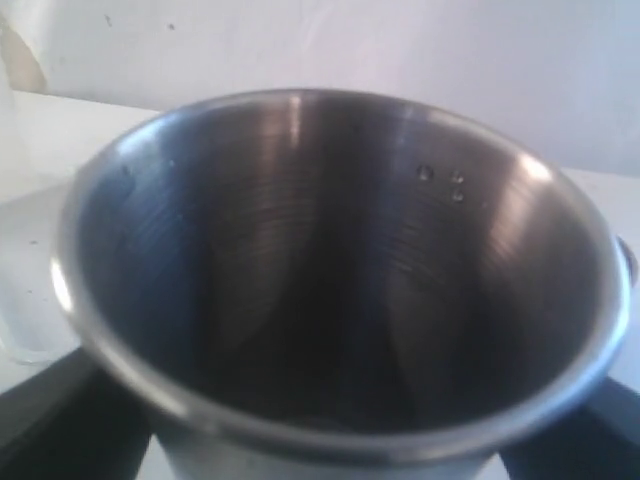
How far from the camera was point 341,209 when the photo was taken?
130mm

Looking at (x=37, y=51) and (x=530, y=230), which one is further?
(x=37, y=51)

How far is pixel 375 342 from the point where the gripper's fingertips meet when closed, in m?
0.027

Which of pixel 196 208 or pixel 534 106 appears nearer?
pixel 196 208

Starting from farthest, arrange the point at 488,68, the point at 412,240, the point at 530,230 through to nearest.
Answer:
the point at 488,68
the point at 412,240
the point at 530,230

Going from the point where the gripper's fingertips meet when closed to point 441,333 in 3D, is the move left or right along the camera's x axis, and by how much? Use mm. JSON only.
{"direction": "right", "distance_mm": 30}

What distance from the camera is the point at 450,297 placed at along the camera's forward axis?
0.124 m

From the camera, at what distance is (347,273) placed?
138mm

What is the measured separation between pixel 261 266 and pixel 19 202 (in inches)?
12.54

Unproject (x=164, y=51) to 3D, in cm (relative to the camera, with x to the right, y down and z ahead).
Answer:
(-16.2, -17.6, 52.1)

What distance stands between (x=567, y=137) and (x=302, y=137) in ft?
1.327

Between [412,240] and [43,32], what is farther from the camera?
[43,32]

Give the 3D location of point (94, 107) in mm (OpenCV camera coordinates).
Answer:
(-254, -126, 563)

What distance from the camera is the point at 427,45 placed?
1.447ft

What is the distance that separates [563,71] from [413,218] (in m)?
0.370

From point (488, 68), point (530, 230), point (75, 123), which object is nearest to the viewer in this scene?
point (530, 230)

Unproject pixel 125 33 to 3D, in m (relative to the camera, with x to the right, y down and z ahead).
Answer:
(-0.203, -0.195, 0.523)

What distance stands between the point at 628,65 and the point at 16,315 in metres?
0.480

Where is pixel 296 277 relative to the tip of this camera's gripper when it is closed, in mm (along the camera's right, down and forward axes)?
(-8, -17, 18)

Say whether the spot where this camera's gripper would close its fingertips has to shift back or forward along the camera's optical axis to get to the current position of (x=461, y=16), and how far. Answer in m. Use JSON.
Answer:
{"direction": "forward", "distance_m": 0.301}

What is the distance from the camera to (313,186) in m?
0.127

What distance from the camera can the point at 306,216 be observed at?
0.130 m

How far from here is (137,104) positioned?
0.568 meters

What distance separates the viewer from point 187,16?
0.493 m

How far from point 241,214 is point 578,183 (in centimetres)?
38.8

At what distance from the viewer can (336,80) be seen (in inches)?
19.00

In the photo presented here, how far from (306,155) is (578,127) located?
15.81 inches
